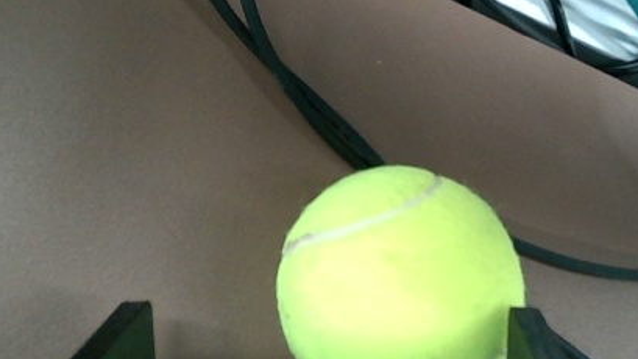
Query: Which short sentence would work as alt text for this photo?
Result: A yellow-green tennis ball sits in front of dark cables on a brownish surface.
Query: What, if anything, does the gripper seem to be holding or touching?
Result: A tennis ball is between the dark fingertips and the right one appears to be against it, but whether it is firmly held isn't clear.
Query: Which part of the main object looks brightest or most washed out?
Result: Its lower middle
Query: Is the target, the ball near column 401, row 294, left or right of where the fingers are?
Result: Right.
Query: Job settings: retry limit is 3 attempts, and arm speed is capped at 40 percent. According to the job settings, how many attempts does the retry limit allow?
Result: 3 attempts
